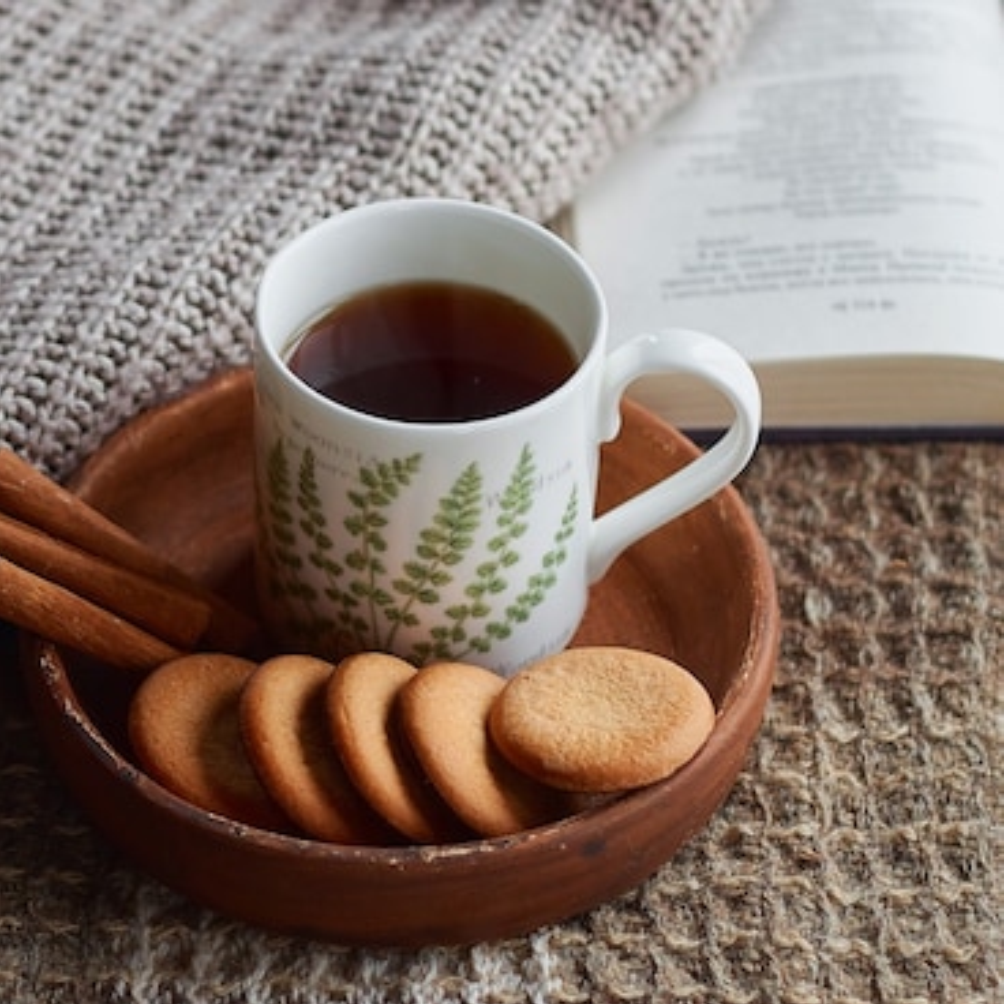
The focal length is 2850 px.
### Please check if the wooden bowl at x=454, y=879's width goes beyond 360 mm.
No

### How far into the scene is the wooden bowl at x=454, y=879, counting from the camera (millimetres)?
Around 610 mm

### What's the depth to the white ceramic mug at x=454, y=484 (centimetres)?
Around 62.5 cm

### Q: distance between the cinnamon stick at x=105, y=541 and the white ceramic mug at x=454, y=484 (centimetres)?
Around 9.5 cm

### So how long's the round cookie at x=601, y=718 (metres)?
Around 0.049 m

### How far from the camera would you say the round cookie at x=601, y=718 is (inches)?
Around 24.5 in

